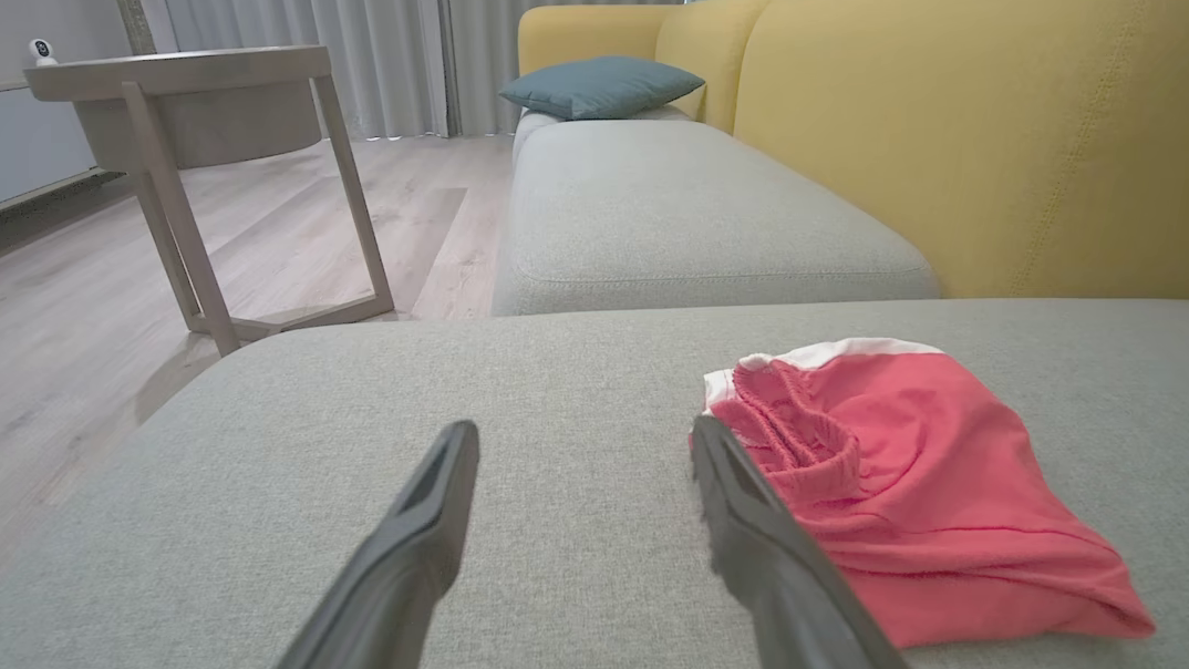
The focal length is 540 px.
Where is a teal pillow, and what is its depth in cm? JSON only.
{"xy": [595, 89], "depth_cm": 155.5}
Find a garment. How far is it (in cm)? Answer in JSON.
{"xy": [885, 443], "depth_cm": 24.8}
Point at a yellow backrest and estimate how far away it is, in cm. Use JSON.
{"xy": [1037, 111], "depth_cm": 56.1}
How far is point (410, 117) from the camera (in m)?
3.384
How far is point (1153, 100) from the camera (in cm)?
49.4
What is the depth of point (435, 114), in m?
3.372
